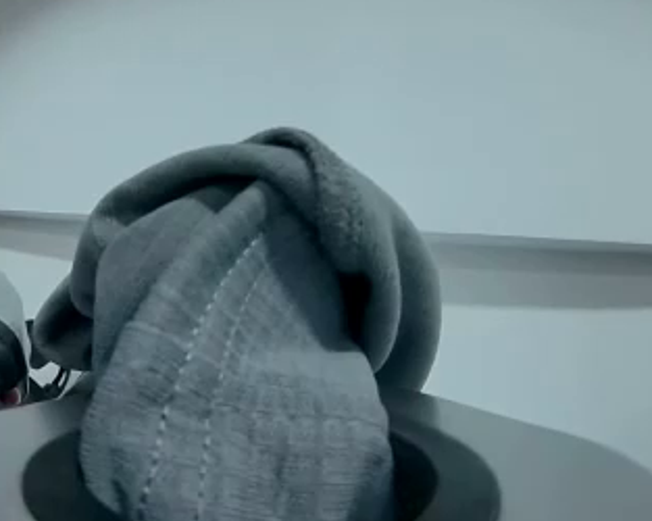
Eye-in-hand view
Input: What's the distance from my viewpoint to the surface at (146, 15)?
Output: 35.5in
Input: Tell me the distance from the viewpoint to the surface at (463, 190).
Output: 27.8in
Input: If I drew a straight line from the surface at (484, 359) to the surface at (9, 117), how long would it be?
Output: 81.3in
Input: The surface at (51, 151) to the surface at (71, 69), how far?
Output: 15.8in
Input: Let me know the depth of the surface at (51, 151).
Output: 33.4in
Input: Find the depth of the surface at (71, 69).
Output: 35.5in
Input: Where along the depth axis is the surface at (484, 359), counting from the camera?
Output: 31.4in
Input: Give me the range from the camera to the surface at (388, 13).
Output: 31.8in
